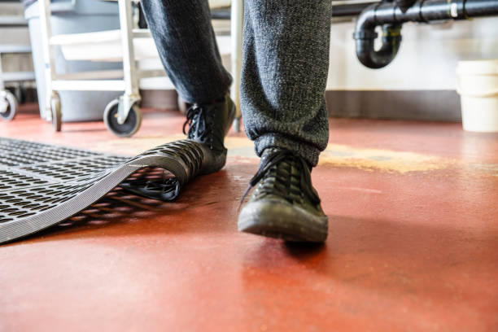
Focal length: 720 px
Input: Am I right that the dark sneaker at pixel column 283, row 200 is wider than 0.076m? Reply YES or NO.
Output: YES.
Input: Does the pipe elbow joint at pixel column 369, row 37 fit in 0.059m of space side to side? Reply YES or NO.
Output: NO.
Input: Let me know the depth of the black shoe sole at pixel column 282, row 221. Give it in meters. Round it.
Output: The camera is 0.9m from the black shoe sole at pixel column 282, row 221.
